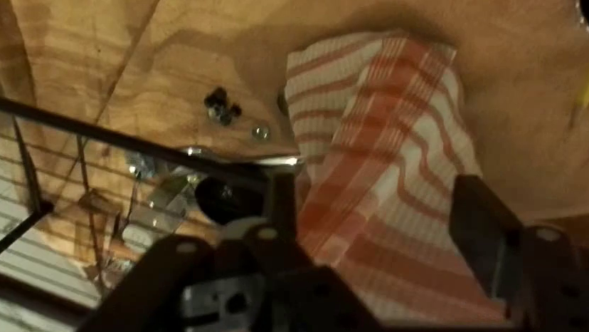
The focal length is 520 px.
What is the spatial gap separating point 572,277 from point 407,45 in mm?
340

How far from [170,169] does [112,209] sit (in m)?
0.130

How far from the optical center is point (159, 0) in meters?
0.507

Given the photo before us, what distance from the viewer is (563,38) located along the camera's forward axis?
43.1 cm

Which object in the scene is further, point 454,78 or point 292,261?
point 454,78

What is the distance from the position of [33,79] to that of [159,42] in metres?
0.209

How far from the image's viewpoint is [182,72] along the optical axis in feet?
1.857

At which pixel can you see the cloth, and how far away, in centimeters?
(386, 133), 35.1 centimeters

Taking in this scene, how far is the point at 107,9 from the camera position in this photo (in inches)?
21.77

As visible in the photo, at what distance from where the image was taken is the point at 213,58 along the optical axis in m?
0.546

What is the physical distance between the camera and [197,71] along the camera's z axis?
1.840 feet

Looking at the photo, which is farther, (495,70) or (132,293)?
(495,70)

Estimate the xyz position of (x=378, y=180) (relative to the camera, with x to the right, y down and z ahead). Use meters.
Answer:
(0.052, 0.009, 0.328)

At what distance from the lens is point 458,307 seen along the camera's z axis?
0.959 feet

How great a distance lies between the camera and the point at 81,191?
2.336ft

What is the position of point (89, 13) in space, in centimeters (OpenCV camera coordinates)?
(-22.6, -16.8, 56.3)

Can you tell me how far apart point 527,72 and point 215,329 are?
0.417 metres

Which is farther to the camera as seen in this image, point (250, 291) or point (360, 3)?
point (360, 3)
